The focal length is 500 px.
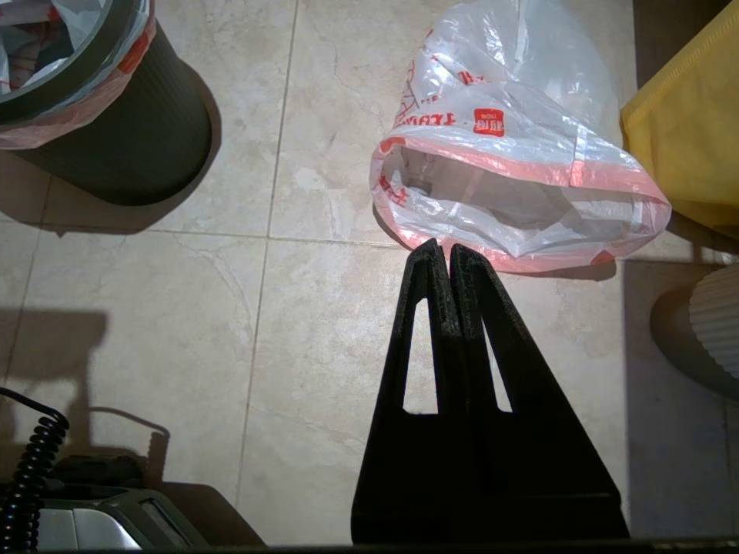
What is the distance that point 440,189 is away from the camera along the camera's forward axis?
0.600 meters

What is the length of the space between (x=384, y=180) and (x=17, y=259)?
49.9cm

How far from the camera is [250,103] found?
28.05 inches

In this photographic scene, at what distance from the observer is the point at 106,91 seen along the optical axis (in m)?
0.456

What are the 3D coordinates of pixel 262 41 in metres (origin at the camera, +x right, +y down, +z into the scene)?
(-0.153, -0.342, 0.731)

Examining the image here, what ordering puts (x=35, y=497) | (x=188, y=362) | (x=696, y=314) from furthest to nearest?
(x=188, y=362) → (x=696, y=314) → (x=35, y=497)

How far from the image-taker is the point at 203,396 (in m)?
0.633

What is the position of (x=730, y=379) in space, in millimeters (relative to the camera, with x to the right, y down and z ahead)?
(424, 121, 545)

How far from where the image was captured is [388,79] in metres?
0.707

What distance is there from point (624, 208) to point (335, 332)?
36.8 centimetres

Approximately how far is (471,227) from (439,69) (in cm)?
19.8

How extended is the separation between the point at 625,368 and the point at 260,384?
464 mm

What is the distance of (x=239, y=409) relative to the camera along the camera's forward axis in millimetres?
627

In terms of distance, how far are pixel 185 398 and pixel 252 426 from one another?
9.1cm

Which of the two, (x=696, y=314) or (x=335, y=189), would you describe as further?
(x=335, y=189)

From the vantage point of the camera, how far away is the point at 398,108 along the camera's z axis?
0.698 metres

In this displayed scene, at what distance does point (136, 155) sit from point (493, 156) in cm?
40.1

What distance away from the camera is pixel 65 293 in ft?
2.215

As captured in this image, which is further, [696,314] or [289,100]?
[289,100]

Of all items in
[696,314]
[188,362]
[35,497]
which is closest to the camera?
[35,497]

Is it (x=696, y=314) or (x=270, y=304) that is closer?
(x=696, y=314)

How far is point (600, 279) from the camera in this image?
637 mm

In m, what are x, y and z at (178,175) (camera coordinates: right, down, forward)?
(-0.245, -0.131, 0.664)
